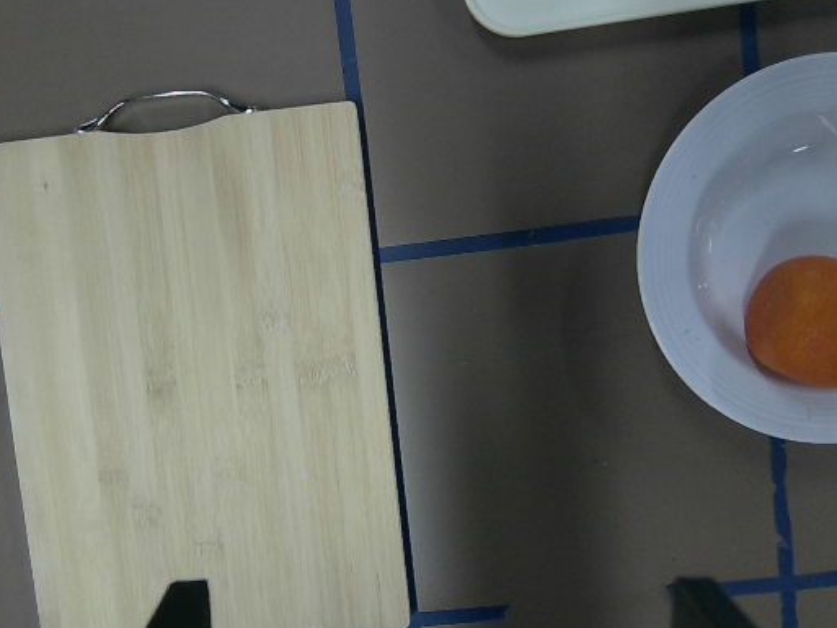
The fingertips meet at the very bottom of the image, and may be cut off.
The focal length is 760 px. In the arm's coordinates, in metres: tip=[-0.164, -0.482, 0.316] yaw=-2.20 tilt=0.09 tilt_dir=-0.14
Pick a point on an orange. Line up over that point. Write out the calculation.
Orange: at (819, 315)
Where the gripper would land: (421, 398)
Gap right in the picture ~ 0.214 m
Gap up in the picture ~ 0.051 m
Picture right, in the arm's axes = (cos(yaw), sin(yaw)) = (cos(-2.20), sin(-2.20)) = (-0.589, -0.808)
Picture up, in the arm's axes = (-sin(yaw), cos(yaw)) = (0.808, -0.589)
Move = gap right * picture right + gap up * picture up = 0.214 * (-0.589, -0.808) + 0.051 * (0.808, -0.589) = (-0.085, -0.203) m
New position = tip + move = (-0.164, -0.482) + (-0.085, -0.203) = (-0.249, -0.685) m
Length of the move = sqrt((-0.085)**2 + (-0.203)**2) = 0.220 m
Already lined up (within 0.02 m)? 0.220 >= 0.02, so no
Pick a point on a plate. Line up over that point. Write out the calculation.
Plate: at (780, 173)
Where the gripper would land: (421, 398)
Gap right in the picture ~ 0.217 m
Gap up in the picture ~ 0.135 m
Picture right, in the arm's axes = (cos(yaw), sin(yaw)) = (cos(-2.20), sin(-2.20)) = (-0.589, -0.808)
Picture up, in the arm's axes = (-sin(yaw), cos(yaw)) = (0.808, -0.589)
Move = gap right * picture right + gap up * picture up = 0.217 * (-0.589, -0.808) + 0.135 * (0.808, -0.589) = (-0.019, -0.255) m
New position = tip + move = (-0.164, -0.482) + (-0.019, -0.255) = (-0.183, -0.737) m
Length of the move = sqrt((-0.019)**2 + (-0.255)**2) = 0.256 m
Already lined up (within 0.02 m)? 0.256 >= 0.02, so no
